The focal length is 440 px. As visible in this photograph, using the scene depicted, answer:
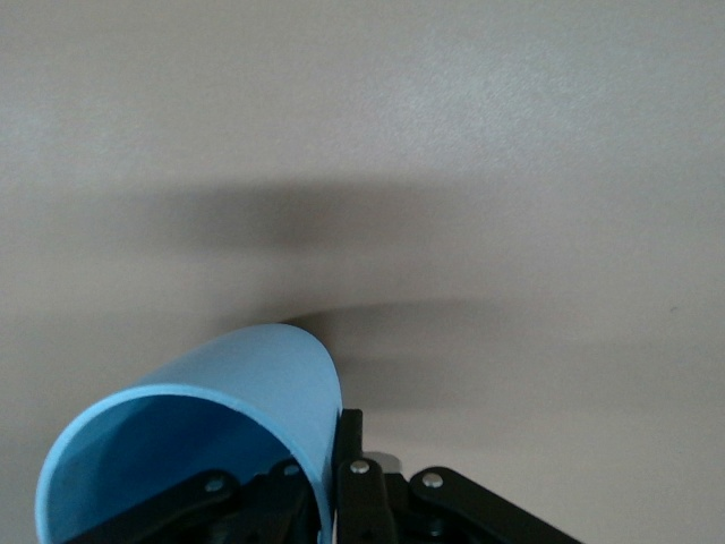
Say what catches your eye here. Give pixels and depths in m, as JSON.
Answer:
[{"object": "wall", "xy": [374, 147], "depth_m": 0.184}, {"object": "cup", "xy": [227, 419], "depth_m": 0.192}]

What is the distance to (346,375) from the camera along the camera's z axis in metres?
0.214

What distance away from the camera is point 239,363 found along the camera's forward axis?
0.130 metres

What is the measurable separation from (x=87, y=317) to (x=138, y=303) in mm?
29

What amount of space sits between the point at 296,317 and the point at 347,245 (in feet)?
0.142

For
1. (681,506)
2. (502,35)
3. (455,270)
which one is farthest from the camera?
(681,506)

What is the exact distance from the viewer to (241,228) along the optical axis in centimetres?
19.8

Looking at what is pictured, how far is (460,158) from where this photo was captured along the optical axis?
0.597 ft

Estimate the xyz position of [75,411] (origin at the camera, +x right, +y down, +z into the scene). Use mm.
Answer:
(-155, 74, 232)

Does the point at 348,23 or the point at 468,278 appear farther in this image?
the point at 468,278

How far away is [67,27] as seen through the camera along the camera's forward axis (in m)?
0.180

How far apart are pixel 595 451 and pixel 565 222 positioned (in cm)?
11.6

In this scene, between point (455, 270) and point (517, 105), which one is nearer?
point (517, 105)

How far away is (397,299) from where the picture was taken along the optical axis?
20.1 centimetres

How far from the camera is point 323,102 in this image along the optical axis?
0.592ft

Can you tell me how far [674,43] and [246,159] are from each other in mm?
174

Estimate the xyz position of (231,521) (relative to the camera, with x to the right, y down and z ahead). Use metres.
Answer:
(-0.029, 0.053, 0.093)

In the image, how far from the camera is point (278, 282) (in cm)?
20.3
